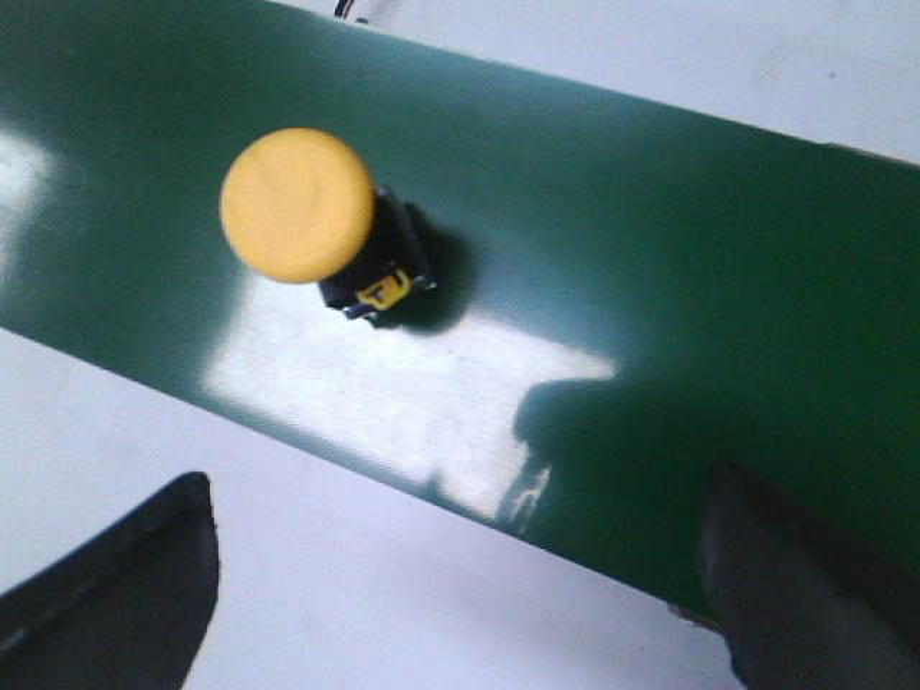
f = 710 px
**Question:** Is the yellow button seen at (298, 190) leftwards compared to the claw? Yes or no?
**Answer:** yes

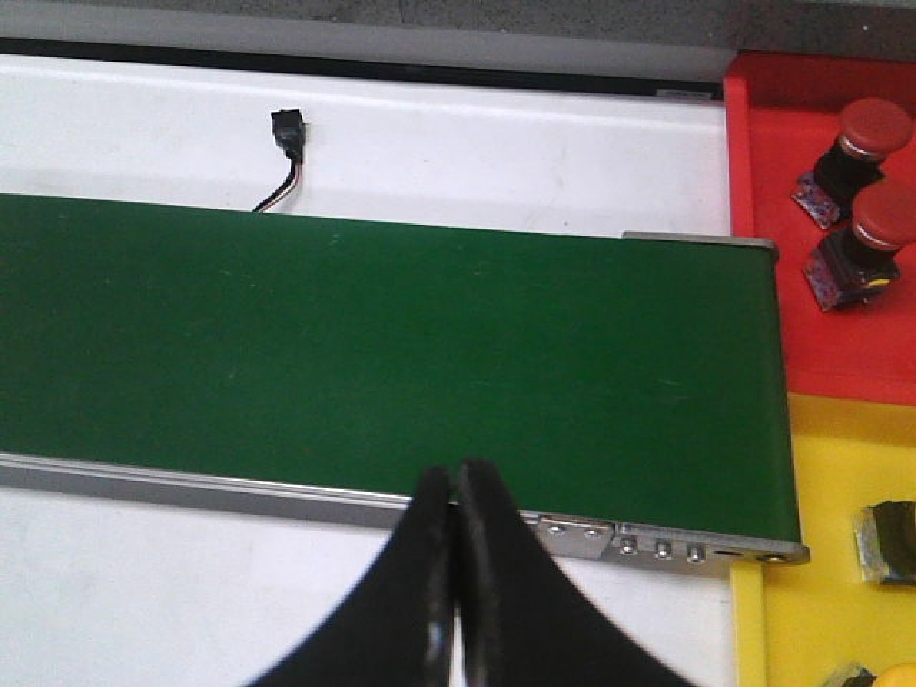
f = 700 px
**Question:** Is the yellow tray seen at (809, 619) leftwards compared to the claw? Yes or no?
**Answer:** no

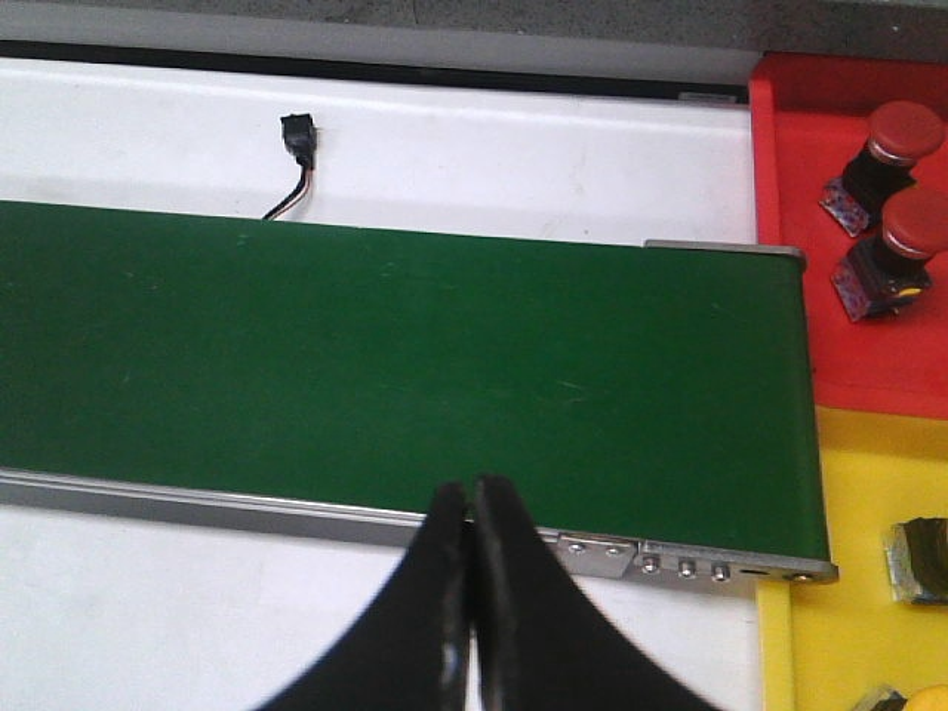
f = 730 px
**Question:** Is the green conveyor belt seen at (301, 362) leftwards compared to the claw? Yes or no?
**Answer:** yes

